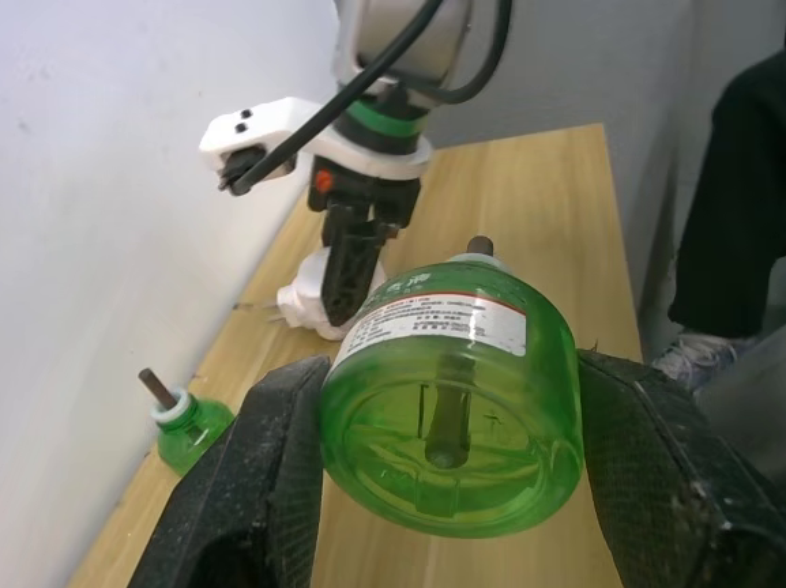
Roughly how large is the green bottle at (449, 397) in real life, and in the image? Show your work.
Physical size ≈ 4.9 cm
Edges: (442, 264), (457, 535)
Size in the image = √((457 - 442)² + (535 - 264)²) = 271 px
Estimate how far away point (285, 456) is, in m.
0.07
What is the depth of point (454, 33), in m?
0.22
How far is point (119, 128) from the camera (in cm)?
33.3
